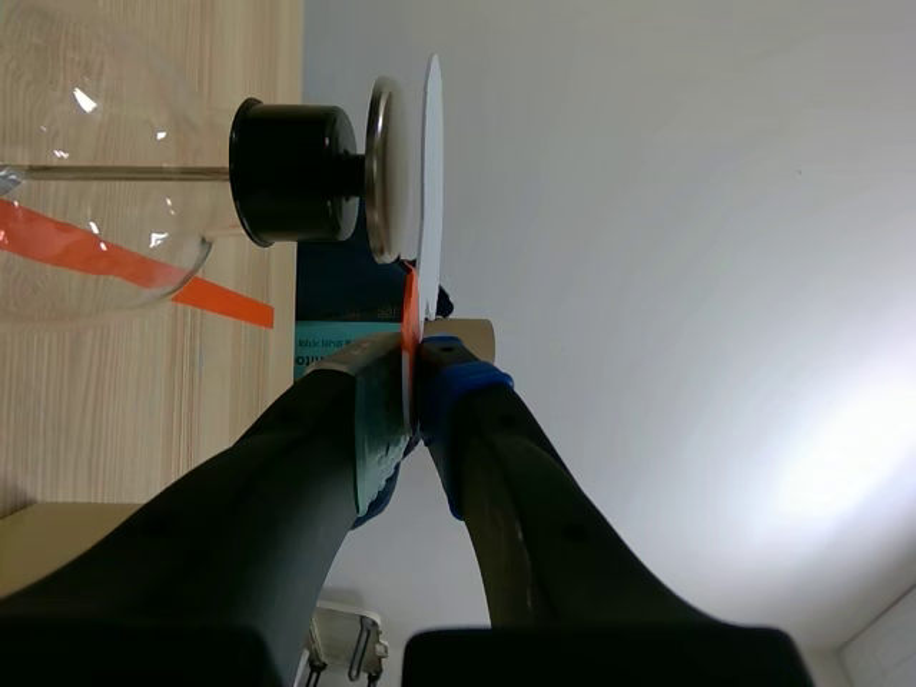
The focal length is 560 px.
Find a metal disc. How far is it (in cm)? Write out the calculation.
Position in the image: (387, 128)
Edge pixels: (387, 79), (387, 262)
Span in pixels = 262 - 79 = 183 px
True span ≈ 4.7 cm
Distance from the camera = focal length * true span / span in pixels = 560 * 4.7 / 183 = 14.4 cm
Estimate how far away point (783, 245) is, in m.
1.060
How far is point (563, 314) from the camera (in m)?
1.170
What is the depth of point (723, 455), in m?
1.447
